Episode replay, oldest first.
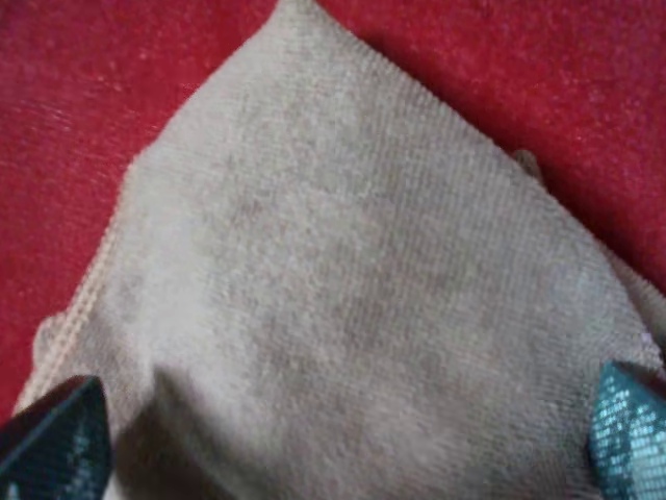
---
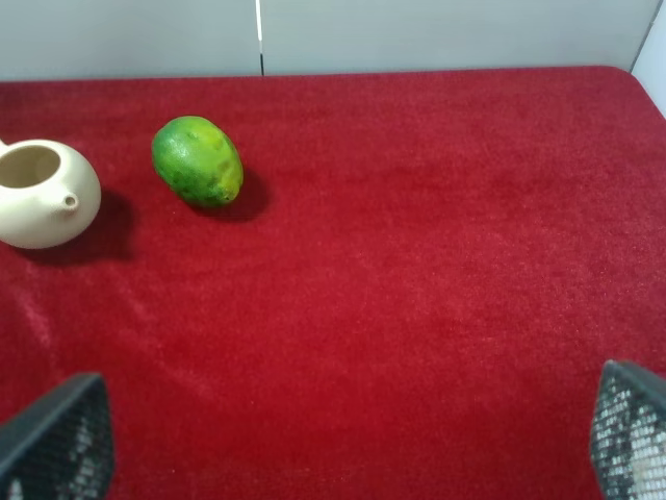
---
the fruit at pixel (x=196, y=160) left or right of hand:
left
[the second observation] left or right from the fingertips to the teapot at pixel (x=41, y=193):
left
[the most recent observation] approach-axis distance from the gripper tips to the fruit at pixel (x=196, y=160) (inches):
15.1
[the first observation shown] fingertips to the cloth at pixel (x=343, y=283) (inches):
0.9
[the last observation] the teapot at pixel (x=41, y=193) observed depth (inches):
17.7
